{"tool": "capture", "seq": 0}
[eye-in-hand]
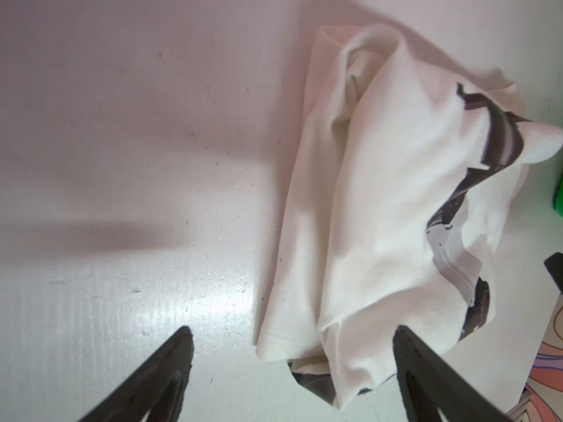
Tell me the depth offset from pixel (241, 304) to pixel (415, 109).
That's about -0.042m.
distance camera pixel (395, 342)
0.092m.
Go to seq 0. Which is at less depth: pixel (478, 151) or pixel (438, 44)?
Pixel (478, 151) is in front.
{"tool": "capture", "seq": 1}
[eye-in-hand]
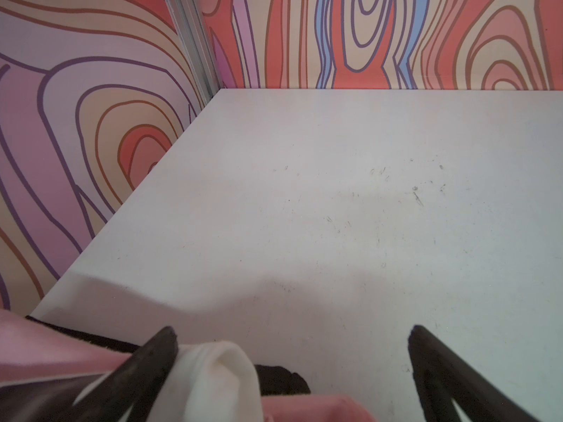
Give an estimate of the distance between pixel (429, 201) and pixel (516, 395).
Estimated: 0.137m.
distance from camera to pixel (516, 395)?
Somewhere near 0.127m.
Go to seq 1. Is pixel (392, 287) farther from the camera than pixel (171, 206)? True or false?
false
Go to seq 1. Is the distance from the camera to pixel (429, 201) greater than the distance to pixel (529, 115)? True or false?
false
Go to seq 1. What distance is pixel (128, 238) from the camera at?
I'd say 0.240m.
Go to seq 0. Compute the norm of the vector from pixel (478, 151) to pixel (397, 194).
It's about 0.068m.
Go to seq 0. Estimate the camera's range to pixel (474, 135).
It's roughly 0.136m from the lens.
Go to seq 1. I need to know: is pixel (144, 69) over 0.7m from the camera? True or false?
false
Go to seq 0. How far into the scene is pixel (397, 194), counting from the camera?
Maybe 0.126m.
